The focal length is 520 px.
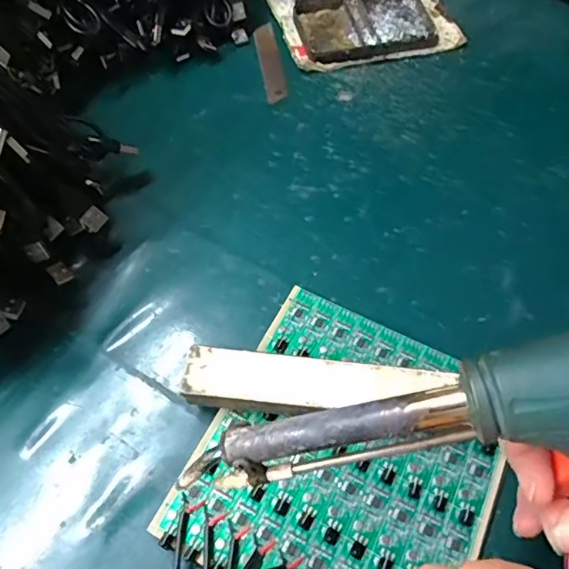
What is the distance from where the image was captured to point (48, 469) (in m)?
0.269

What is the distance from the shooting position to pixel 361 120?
40.7 cm

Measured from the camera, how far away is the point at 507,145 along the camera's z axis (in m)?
0.399

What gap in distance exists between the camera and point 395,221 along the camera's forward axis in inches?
14.03

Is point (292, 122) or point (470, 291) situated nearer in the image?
point (470, 291)

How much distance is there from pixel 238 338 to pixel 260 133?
17.1 centimetres

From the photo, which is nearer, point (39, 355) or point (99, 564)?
point (99, 564)

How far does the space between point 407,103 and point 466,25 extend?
0.120 m

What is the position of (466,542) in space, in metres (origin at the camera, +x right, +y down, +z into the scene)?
(0.086, 0.122, 0.249)

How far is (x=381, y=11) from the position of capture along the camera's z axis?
0.462 metres

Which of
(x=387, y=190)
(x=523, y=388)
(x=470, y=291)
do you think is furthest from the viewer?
(x=387, y=190)

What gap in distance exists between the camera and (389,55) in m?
0.440

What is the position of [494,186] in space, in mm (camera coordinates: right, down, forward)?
(150, -70, 375)

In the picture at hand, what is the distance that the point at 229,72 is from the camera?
43.4cm

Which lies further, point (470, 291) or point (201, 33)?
point (201, 33)

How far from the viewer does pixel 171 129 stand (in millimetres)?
400

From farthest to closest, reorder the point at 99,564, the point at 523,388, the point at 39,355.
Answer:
the point at 39,355
the point at 99,564
the point at 523,388

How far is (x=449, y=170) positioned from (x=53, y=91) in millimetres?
307

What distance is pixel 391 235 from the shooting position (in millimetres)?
352

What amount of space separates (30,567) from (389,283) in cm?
24.5

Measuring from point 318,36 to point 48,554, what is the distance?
1.359 feet

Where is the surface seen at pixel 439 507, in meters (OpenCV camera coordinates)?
(0.076, 0.109, 0.256)

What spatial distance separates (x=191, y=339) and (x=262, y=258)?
2.76 inches
